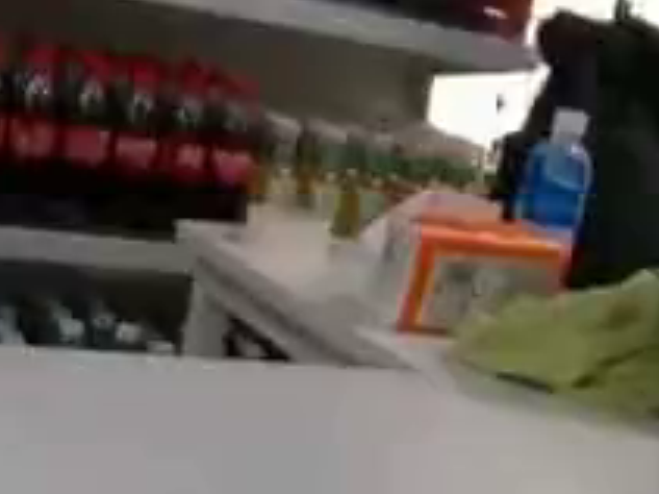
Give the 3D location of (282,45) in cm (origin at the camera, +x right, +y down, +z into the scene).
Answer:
(-8.9, -34.3, 182.3)

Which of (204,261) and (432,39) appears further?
(432,39)

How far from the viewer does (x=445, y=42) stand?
158.6 centimetres

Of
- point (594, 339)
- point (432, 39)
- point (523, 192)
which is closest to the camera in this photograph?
point (594, 339)

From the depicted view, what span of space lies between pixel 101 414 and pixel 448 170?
116.6cm

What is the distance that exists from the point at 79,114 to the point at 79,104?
0.012 m

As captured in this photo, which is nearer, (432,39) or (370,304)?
(370,304)

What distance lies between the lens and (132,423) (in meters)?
0.518

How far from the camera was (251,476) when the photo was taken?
487mm

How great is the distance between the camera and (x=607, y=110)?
138.7 centimetres

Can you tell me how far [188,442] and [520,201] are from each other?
26.00 inches

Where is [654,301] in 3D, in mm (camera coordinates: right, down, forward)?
(236, 43, 817)

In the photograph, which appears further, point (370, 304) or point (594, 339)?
point (370, 304)

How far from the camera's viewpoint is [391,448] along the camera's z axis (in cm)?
57.2

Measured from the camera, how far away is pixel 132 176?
1.403 metres

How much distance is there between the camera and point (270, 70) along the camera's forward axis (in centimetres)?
182.7

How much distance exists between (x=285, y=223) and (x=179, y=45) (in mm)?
655

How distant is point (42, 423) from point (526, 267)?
0.536 m

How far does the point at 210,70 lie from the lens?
1641 mm

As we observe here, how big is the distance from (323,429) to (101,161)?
88.3 cm

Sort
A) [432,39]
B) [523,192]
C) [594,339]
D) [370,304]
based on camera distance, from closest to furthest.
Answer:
[594,339], [370,304], [523,192], [432,39]

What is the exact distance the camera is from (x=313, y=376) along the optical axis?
68.5 cm

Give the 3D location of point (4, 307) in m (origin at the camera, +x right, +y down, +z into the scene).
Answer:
(-0.482, 0.088, 1.477)
